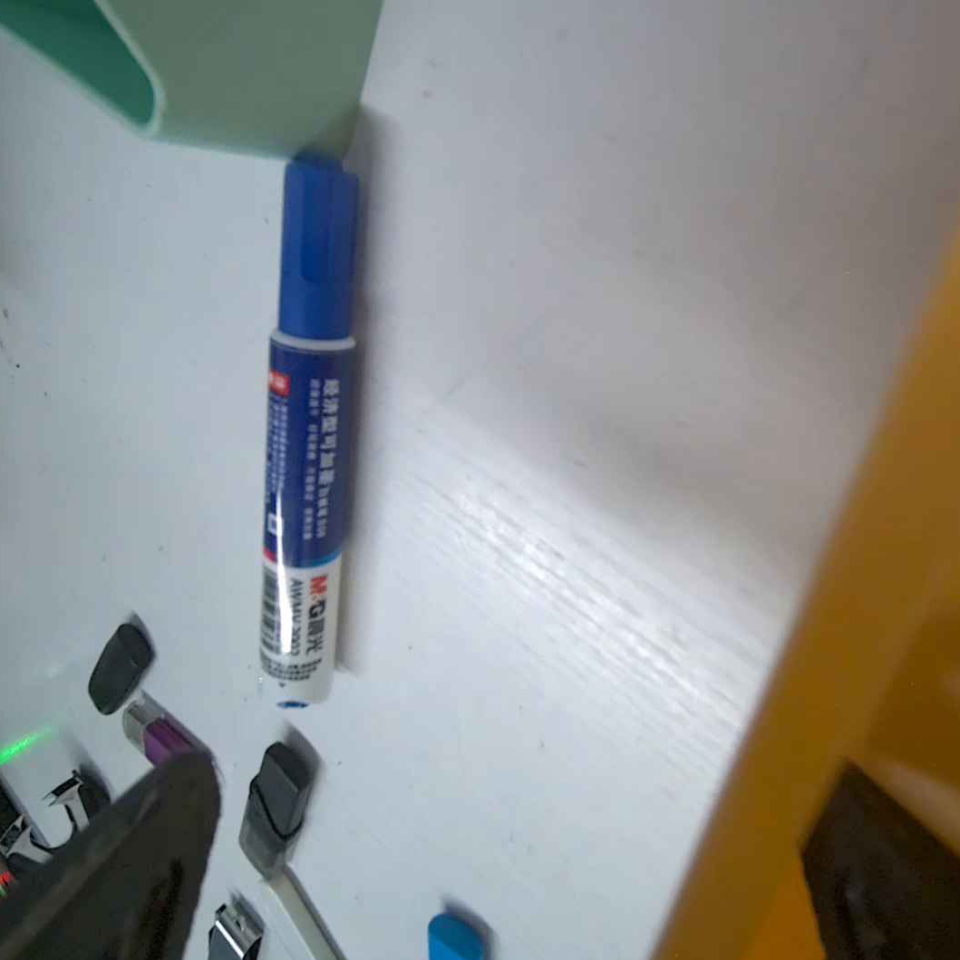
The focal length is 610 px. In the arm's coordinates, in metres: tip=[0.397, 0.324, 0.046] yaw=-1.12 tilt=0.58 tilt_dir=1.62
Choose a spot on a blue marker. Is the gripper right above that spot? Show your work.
Blue marker: pixel (311, 425)
Going straight down, the gripper lands at: (591, 652)
Offset right in the picture ≈ -0.062 m
Offset up in the picture ≈ 0.042 m
Picture right, in the arm's axes = (cos(yaw), sin(yaw)) = (cos(-1.12), sin(-1.12)) = (0.436, -0.900)
Picture up, in the arm's axes = (-sin(yaw), cos(yaw)) = (0.900, 0.436)
Move = offset right × picture right + offset up × picture up = -0.062 × (0.436, -0.900) + 0.042 × (0.900, 0.436) = (0.011, 0.074) m
Goal = tip + move = (0.397, 0.324) + (0.011, 0.074) = (0.408, 0.398) m
Distance to move = √(0.011² + 0.074²) = 0.075 m
Lined up (within 0.02 m)? 0.075 ≥ 0.02, so no
